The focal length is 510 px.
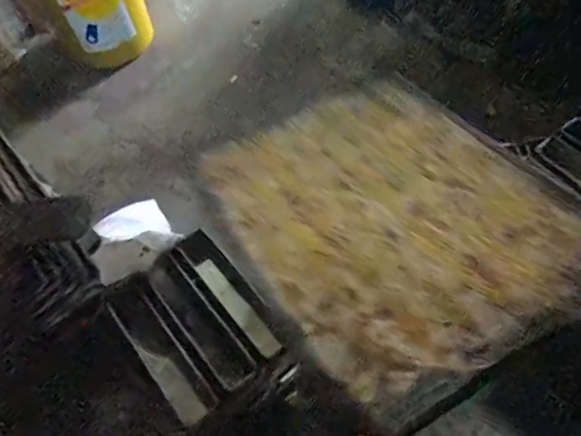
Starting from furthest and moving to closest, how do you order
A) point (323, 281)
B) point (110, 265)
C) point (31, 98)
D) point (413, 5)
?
point (413, 5) → point (31, 98) → point (110, 265) → point (323, 281)

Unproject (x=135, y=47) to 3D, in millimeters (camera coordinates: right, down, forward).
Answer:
(-631, -696, 2107)

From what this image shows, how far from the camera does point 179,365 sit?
106.9 centimetres

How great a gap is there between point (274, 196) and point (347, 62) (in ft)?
5.166

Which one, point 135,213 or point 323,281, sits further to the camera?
point 135,213

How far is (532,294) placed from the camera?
1.434 feet

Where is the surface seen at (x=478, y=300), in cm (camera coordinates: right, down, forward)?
(16.7, 7.4, 44.4)

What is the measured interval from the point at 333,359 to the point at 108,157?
4.995ft

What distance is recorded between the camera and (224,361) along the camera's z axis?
1015 millimetres

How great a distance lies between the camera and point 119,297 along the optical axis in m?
1.082

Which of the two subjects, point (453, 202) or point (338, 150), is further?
point (338, 150)

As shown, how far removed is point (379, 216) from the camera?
0.547 m

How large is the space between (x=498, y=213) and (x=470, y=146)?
0.110 meters

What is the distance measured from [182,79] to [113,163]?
0.641m

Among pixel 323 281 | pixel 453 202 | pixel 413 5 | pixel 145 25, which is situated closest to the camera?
pixel 323 281

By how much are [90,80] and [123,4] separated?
41.4 cm

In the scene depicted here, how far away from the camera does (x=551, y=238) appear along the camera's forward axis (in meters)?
0.475

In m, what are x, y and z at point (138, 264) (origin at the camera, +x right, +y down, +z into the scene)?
(-0.321, 0.099, 1.089)

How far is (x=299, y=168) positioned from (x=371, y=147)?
0.310 ft

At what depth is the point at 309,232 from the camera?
0.539m

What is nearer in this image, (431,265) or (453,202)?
(431,265)

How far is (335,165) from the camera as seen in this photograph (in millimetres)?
621

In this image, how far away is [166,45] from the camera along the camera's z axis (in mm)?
2175
